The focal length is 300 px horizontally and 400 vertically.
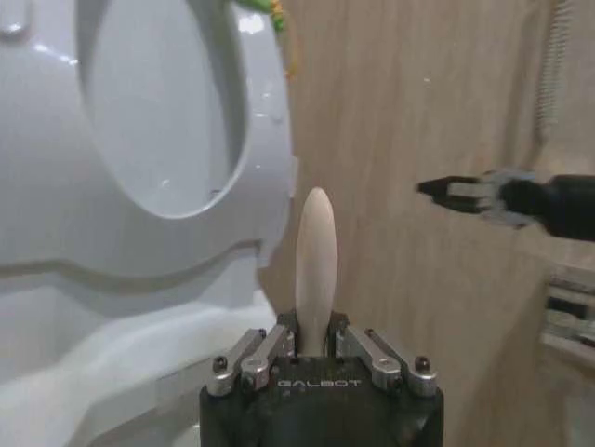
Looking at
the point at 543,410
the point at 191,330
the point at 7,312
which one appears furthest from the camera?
the point at 543,410

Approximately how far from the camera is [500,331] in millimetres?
594

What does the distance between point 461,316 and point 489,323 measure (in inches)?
2.00

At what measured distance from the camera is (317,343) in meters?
0.176

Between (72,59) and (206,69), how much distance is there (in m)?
0.200

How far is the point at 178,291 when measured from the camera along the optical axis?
41.7cm

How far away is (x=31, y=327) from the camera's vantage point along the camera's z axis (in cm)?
29.4

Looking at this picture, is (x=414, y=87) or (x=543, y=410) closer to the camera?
(x=543, y=410)

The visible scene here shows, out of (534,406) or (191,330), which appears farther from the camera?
(534,406)

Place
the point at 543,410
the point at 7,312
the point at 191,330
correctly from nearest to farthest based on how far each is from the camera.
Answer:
the point at 7,312 → the point at 191,330 → the point at 543,410

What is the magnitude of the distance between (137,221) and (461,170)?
0.603 meters

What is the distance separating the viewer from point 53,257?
0.289 metres

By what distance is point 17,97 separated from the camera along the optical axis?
24.1 centimetres

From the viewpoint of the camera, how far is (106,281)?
344 mm

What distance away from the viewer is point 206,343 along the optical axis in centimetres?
42.5

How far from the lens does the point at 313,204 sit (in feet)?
0.552

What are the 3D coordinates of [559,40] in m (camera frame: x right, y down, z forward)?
(0.454, -0.246, 0.532)

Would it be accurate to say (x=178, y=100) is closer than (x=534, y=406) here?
Yes

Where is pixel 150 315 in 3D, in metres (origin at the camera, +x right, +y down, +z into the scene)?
(-0.197, 0.086, 0.389)

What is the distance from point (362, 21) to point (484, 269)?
1.669ft

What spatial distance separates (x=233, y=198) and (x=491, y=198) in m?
0.303

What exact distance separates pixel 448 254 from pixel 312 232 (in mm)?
575

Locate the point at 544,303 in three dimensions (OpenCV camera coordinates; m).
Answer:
(0.446, 0.106, 0.552)
